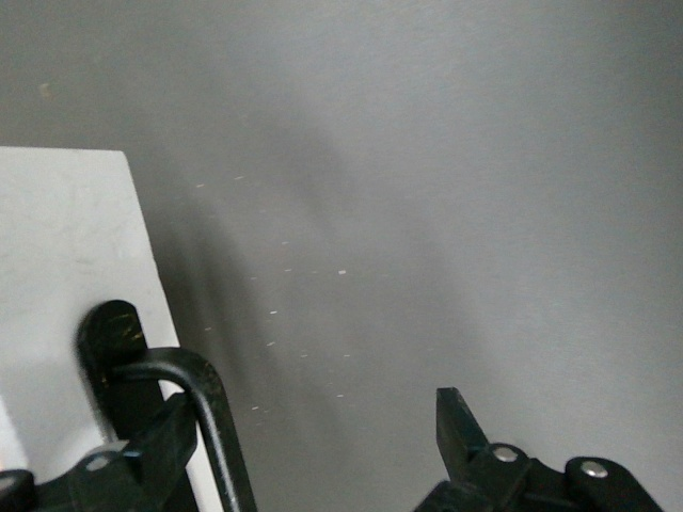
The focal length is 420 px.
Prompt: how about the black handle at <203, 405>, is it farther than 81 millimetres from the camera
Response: yep

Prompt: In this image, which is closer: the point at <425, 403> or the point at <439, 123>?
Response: The point at <439, 123> is closer to the camera.

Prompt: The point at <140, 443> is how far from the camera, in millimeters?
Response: About 116 millimetres from the camera.

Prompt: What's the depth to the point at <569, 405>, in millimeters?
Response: It's roughly 290 millimetres from the lens.

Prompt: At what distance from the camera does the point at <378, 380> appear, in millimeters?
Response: The depth is 304 millimetres.

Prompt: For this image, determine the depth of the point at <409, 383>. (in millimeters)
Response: It's about 302 millimetres away.

